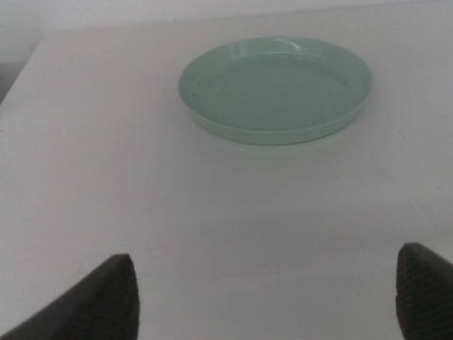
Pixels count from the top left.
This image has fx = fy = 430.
To be level with the mint green bowl near x=276, y=89, the gripper must still advance 0.333 metres.
Centering the tool tip on the mint green bowl near x=276, y=89 calls for a sideways translation of 0.016 metres right.
